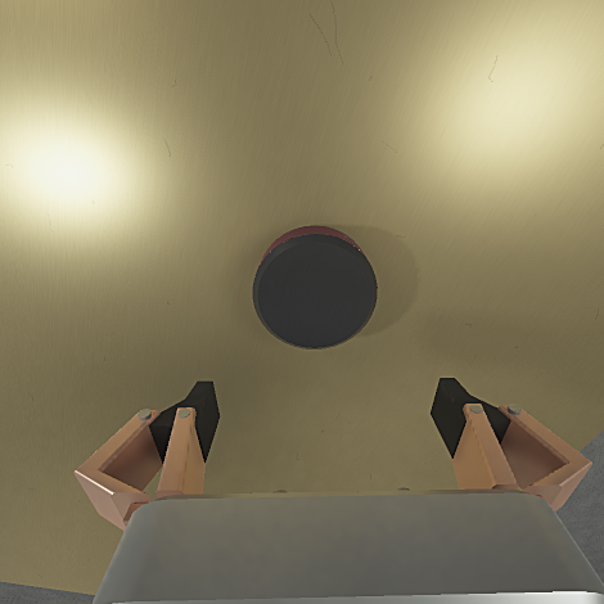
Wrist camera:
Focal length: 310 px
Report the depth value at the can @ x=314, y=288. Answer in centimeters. I'd say 20.7 centimetres.
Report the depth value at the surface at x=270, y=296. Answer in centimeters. I'd say 21.0 centimetres.
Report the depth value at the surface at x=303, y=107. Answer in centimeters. I'd say 19.7 centimetres.
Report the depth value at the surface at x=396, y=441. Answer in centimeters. I'd say 31.3 centimetres.
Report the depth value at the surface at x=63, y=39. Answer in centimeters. I'd say 18.6 centimetres.
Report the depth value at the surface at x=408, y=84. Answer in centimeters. I'd say 19.2 centimetres.
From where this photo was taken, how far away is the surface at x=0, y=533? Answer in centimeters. It's 38.3 centimetres away.
